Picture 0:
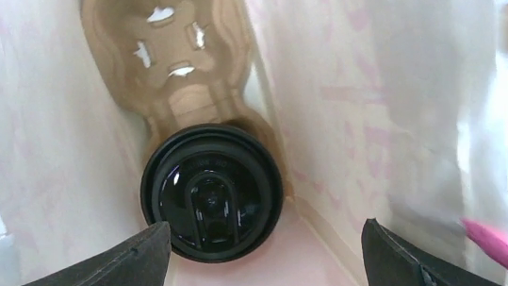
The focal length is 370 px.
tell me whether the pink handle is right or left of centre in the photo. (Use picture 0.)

right

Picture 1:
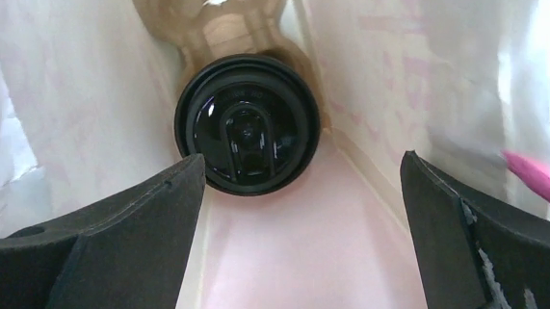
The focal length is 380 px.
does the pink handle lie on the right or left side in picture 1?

right

